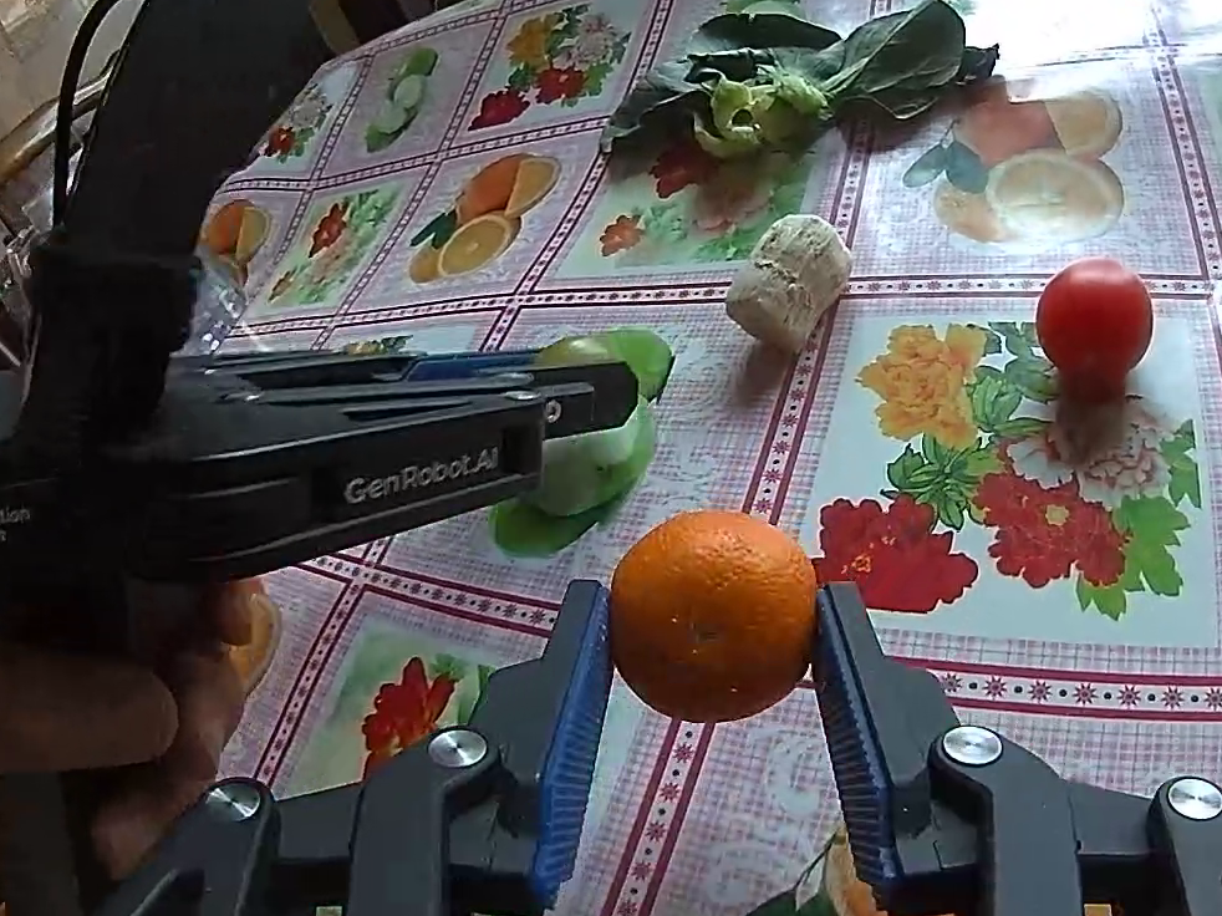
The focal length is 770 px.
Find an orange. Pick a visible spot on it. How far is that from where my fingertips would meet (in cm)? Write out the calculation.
Where the fingertips would meet: pixel (713, 616), depth: about 12.9 cm
Orange: pixel (711, 595), depth: about 11.1 cm
Ahead = object depth - fingertip depth = 11.1 - 12.9 = -1.8 cm
Right of the fingertips: about -0.1 cm
Down from the fingertips: about -0.8 cm
Total distance = sqrt(ahead^2 + right^2 + down^2) = sqrt((-1.8)^2 + (-0.1)^2 + (-0.8)^2) = 2.0 cm
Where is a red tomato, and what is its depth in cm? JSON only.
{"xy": [1091, 304], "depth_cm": 17.0}
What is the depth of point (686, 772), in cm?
15.3
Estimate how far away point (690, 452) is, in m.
0.214
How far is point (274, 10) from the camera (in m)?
0.096
